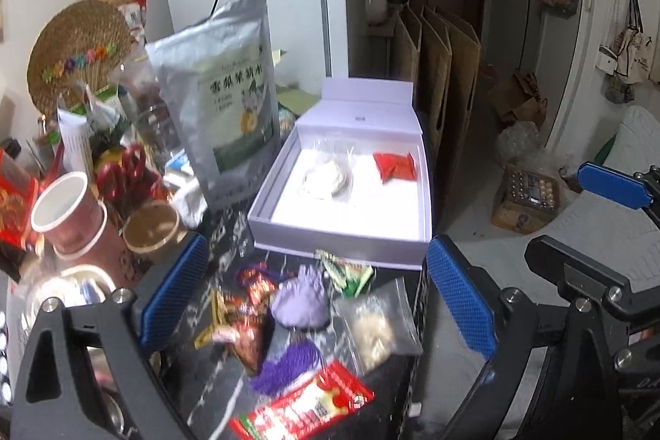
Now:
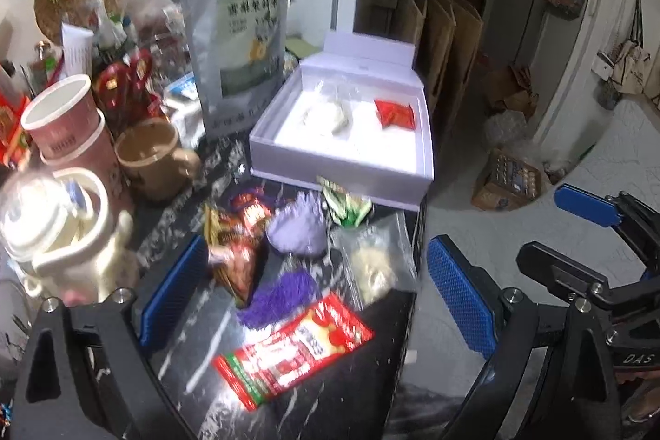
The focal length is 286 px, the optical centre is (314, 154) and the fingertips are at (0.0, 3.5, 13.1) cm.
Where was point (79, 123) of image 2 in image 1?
[83, 223]
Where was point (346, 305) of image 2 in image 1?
[348, 371]
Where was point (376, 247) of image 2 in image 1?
[376, 315]
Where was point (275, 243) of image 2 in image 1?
[279, 318]
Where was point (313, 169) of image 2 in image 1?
[312, 242]
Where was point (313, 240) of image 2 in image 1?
[315, 314]
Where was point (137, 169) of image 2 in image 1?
[145, 253]
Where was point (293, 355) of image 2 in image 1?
[299, 416]
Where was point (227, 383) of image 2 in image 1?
[243, 439]
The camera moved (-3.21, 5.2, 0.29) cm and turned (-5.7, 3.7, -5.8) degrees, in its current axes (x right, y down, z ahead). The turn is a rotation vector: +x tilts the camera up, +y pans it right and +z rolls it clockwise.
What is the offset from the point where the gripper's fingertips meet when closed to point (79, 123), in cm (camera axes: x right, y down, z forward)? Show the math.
Same point in image 1: (83, 223)
Lens distortion: too large to triangulate
Depth ~ 19.4 cm
Right of the camera ~ -21.5 cm
Down from the camera ~ -2.9 cm
From the fingertips = (right, down, depth) - fingertips = (-21.5, -2.9, 19.4) - (0.0, 3.5, 13.1) = (-21.5, -6.4, 6.3) cm
Between the fingers? no
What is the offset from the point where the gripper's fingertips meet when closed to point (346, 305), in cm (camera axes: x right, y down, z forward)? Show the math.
Same point in image 1: (348, 371)
Lens distortion: large, but it mostly cancels out here
Corrected for the turn = (348, 371) rotated by (5.7, -3.7, 5.8) degrees = (309, 330)
Shift in x = 309 - 346 = -37 px
Pixels from centre = 309 - 314 = -5 px
Depth = (focal length * move right - pixels from centre * move ahead) / shift = (286 * (-3.21) - (-5) * 0.29) / (-37) = (-918.06 - (-1.45)) / (-37) = -916.61 / (-37) = 24.8 cm
Right of the camera ~ 3.0 cm
Down from the camera ~ 14.6 cm
From the fingertips = (right, down, depth) - fingertips = (3.0, 14.6, 24.8) - (0.0, 3.5, 13.1) = (3.0, 11.1, 11.7) cm
Between the fingers? no
